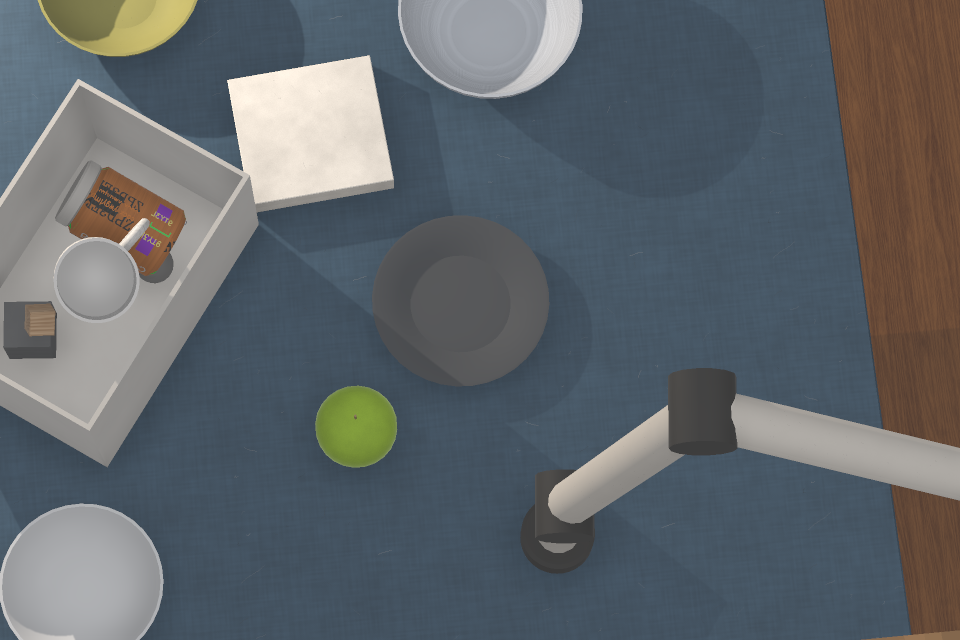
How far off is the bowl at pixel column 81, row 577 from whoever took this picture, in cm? 297 centimeters
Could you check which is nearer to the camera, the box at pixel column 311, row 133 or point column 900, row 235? the box at pixel column 311, row 133
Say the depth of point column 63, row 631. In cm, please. 296 centimeters
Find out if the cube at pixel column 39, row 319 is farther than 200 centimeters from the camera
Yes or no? yes
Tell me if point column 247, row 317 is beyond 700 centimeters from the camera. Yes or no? no
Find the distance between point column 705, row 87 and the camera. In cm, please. 313 centimeters
